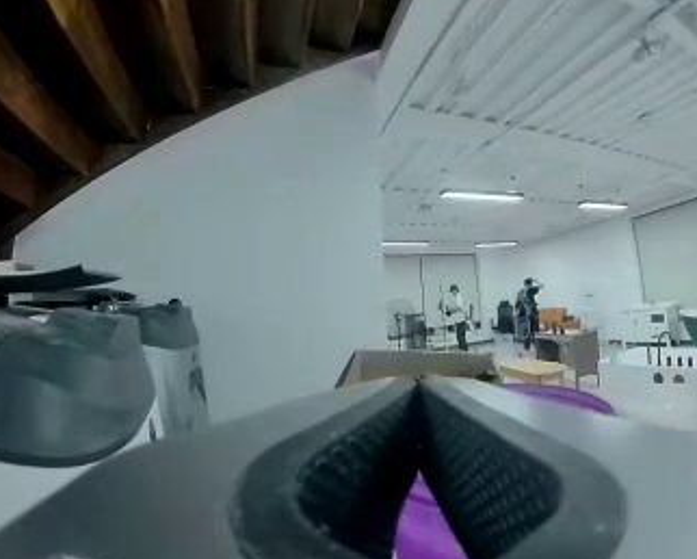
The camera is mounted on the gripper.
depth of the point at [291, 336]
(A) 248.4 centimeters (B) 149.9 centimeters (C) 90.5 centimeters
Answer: B
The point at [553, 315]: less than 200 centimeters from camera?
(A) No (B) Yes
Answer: A
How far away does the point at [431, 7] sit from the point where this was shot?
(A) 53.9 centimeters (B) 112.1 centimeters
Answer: B
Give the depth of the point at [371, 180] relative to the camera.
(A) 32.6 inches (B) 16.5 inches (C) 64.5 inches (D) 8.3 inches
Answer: C
